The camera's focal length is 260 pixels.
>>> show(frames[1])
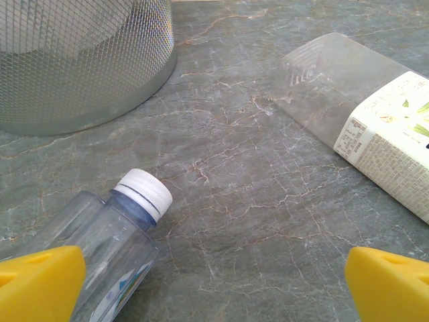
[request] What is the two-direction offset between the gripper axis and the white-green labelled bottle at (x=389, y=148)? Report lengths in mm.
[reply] Roughly 104 millimeters right and 11 millimeters up.
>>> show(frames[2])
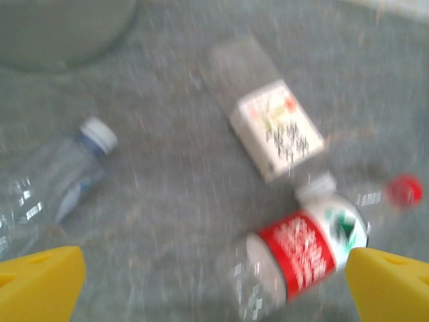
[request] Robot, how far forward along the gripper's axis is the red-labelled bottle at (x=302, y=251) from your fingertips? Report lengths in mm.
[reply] Approx. 92 millimeters.
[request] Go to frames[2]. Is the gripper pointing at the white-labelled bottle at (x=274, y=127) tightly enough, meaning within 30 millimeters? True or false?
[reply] False.
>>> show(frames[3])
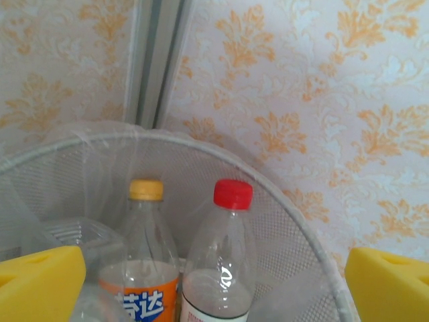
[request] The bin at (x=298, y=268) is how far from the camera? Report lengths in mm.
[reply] That's 206 millimeters.
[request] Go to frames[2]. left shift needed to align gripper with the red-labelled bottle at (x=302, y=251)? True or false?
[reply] False.
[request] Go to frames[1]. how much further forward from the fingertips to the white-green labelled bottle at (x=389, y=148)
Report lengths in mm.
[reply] 76 millimeters.
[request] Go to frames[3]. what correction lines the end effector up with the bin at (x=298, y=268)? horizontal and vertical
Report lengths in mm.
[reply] Roughly 66 millimeters right and 93 millimeters down.
